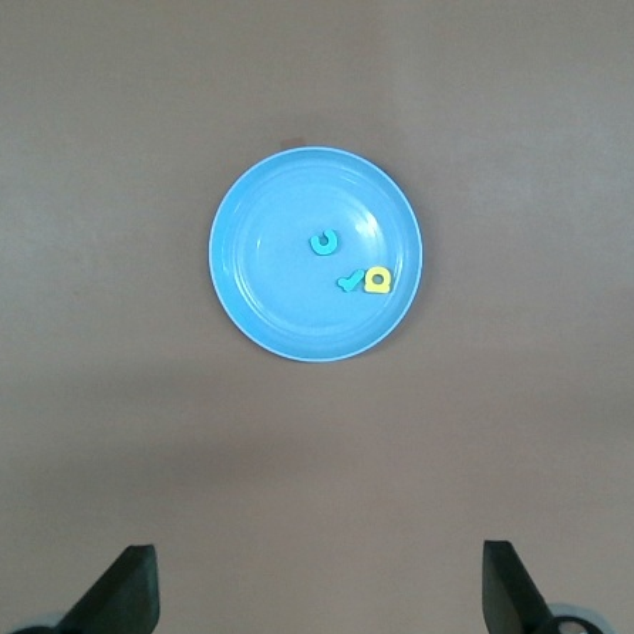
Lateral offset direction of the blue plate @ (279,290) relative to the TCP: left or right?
Left.
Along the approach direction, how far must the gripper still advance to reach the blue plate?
~37.9 cm.
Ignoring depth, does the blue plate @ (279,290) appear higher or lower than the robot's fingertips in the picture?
Higher.
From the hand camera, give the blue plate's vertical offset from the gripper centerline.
Up 8.4 cm.
